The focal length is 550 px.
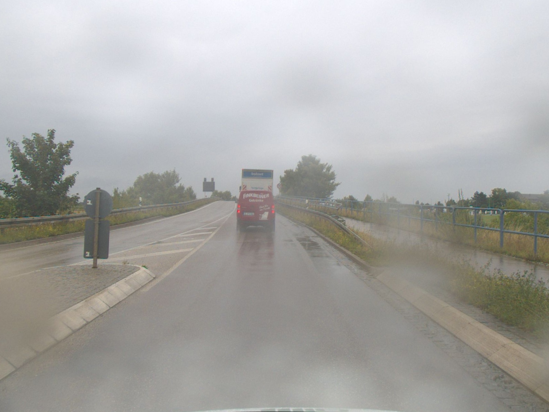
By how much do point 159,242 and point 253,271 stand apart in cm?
611

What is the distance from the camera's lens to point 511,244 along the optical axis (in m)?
15.6

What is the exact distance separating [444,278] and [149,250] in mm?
10660

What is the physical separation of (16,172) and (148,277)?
23.1 m

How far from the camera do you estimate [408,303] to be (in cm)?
873

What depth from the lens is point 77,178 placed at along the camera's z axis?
31.2m

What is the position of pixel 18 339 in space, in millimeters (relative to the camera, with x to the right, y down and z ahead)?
(-2580, 1282, 5597)

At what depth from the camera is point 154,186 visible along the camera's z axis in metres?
62.5

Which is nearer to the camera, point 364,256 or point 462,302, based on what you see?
point 462,302

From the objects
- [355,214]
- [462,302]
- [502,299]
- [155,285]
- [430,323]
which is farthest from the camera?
[355,214]

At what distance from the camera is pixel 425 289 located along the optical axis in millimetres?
9236

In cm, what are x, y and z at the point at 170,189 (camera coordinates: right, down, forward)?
(-1443, -219, 7678)

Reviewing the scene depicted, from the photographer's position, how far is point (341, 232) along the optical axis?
23.1 m

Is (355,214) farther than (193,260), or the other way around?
(355,214)

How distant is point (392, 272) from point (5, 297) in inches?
284

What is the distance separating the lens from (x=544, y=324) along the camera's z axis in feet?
19.5

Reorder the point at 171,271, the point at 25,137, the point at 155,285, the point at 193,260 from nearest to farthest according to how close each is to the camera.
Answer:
the point at 155,285 → the point at 171,271 → the point at 193,260 → the point at 25,137

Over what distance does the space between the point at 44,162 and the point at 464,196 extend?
22.1m

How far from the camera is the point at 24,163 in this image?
98.5ft

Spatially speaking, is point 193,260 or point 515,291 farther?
point 193,260

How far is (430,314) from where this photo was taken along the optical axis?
7.92 meters

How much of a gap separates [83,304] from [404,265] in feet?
23.2

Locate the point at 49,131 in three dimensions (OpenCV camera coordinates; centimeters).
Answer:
(-1273, -403, 3142)
